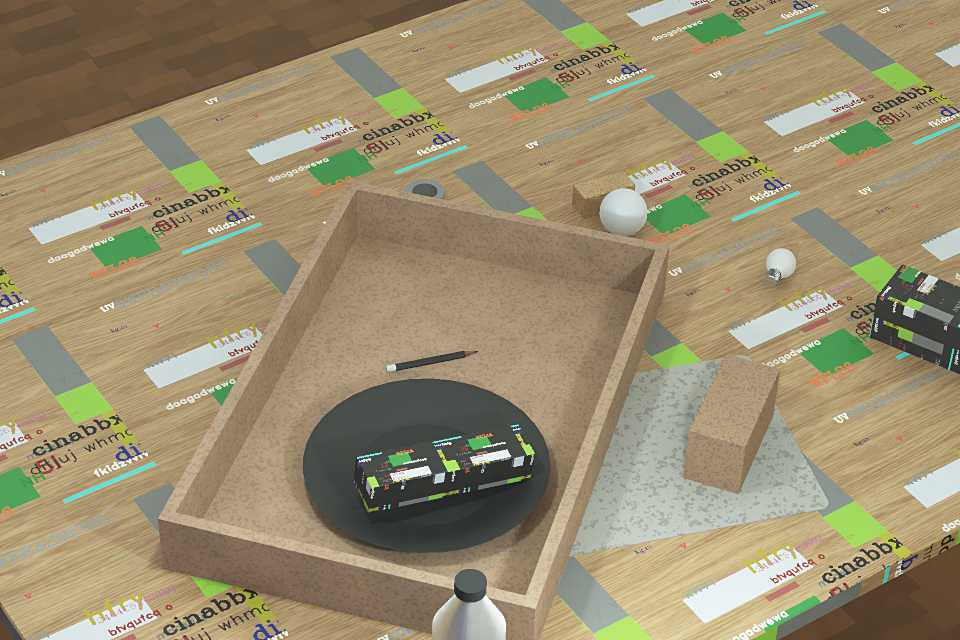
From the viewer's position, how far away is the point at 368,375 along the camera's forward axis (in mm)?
2520

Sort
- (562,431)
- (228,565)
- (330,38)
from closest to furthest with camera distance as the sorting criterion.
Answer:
(228,565)
(562,431)
(330,38)

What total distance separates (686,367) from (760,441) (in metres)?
0.150

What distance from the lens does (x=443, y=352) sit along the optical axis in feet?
8.375

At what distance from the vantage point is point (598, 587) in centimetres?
228.5

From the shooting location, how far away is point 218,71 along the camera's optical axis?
412.6cm

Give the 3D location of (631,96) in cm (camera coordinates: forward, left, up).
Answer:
(295.9, -20.4, 30.1)

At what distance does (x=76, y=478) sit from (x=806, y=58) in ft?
4.025

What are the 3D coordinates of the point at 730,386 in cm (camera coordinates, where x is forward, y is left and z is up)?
(241.4, -27.5, -7.3)

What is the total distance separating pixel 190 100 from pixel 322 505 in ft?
2.625

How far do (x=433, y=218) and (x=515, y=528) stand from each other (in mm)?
479

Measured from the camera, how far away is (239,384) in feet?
7.862

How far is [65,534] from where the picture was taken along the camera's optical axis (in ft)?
7.622

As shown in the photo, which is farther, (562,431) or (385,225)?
(385,225)

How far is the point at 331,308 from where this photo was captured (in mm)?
2607

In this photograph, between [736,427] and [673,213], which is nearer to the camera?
[736,427]

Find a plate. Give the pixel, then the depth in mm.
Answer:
(411, 425), 2453 mm

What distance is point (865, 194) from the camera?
280.8 centimetres
